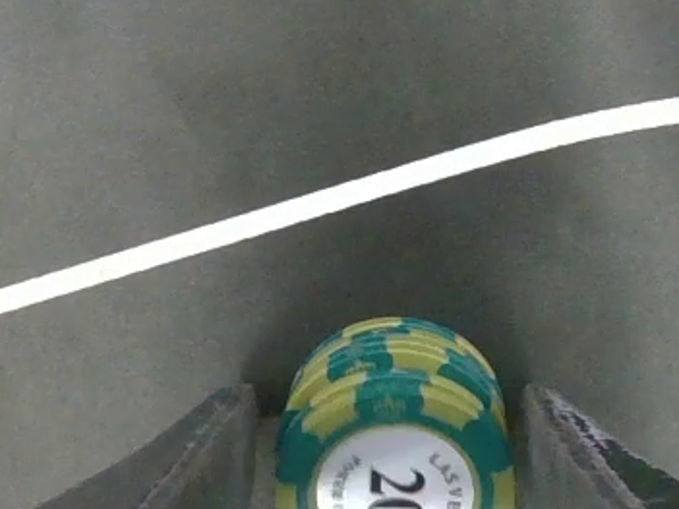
### How far from the camera would you say point <111, 179> is? Reply in plain English.
Point <111, 179> lies at roughly 0.143 meters from the camera.

### Point <136, 405> vs point <486, 14>: how much deeper into the scene is the first? Reply in plain English.
The additional distance from the camera to point <136, 405>, beyond point <486, 14>, is 0.022 meters.

### Determine whether point <51, 149> is positioned at a distance of less than 0.2 meters from the camera. Answer yes or no.
Yes

